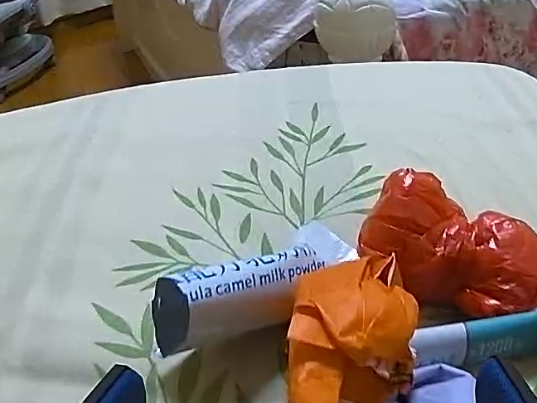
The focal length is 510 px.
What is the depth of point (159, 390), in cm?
16.9
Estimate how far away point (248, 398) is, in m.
0.166
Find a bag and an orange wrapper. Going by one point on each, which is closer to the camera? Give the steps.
Bag: pixel (488, 267), depth ≈ 17.3 cm
Orange wrapper: pixel (354, 316), depth ≈ 12.7 cm
Depths: 12.7 < 17.3
Answer: orange wrapper
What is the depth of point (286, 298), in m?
0.166
